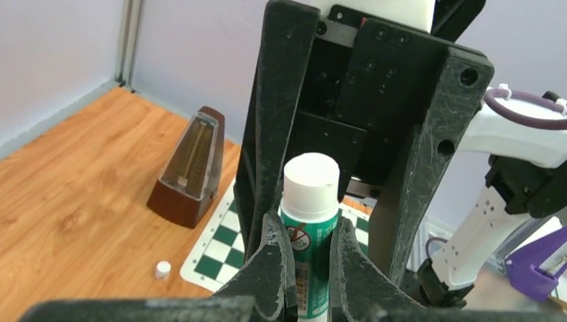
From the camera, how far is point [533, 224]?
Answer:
approx. 86.1 centimeters
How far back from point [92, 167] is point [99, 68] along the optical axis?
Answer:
approx. 16.0 centimeters
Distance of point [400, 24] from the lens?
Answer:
approx. 17.1 centimeters
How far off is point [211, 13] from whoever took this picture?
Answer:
approx. 82.8 centimeters
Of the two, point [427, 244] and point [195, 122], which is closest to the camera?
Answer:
point [195, 122]
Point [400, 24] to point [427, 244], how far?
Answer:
approx. 70.2 centimeters
